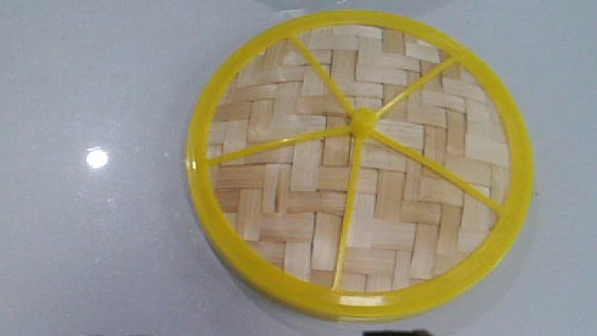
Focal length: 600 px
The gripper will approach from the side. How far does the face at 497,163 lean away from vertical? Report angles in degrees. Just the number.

74

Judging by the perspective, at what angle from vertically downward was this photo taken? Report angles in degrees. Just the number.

28

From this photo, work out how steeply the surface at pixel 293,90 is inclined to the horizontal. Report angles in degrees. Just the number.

14

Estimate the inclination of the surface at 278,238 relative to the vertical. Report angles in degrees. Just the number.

72

